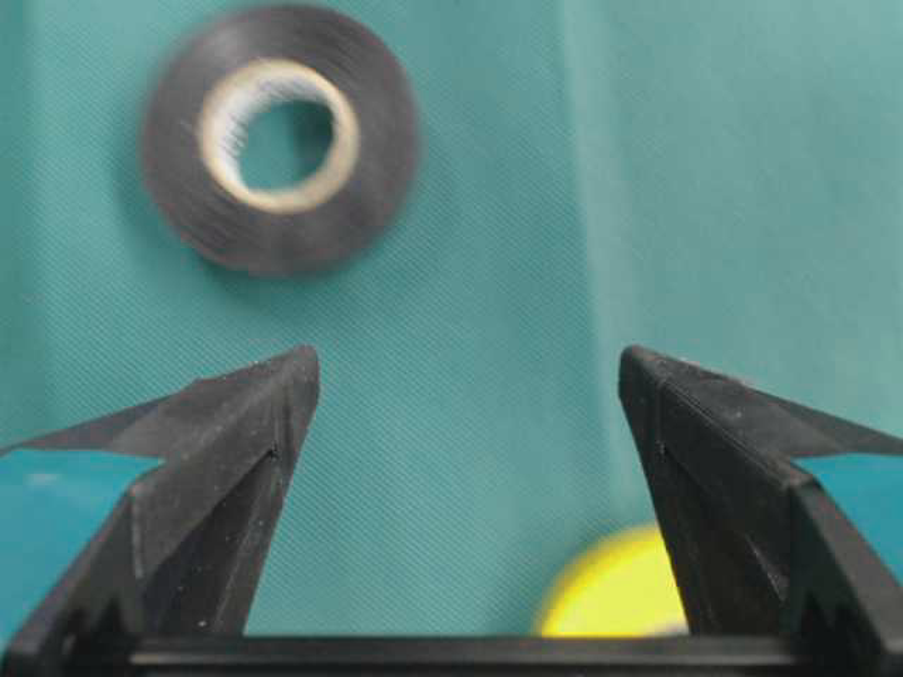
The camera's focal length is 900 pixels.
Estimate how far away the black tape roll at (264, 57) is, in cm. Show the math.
Physical span ~ 6.8 cm
Opposite edges: (143, 140), (416, 140)
Span in pixels = 416 - 143 = 273 px
Depth = focal length * physical span / span in pixels = 900 * 6.8 / 273 = 22.4 cm
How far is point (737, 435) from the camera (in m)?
0.109
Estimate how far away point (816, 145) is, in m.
0.241
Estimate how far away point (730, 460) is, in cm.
11.2
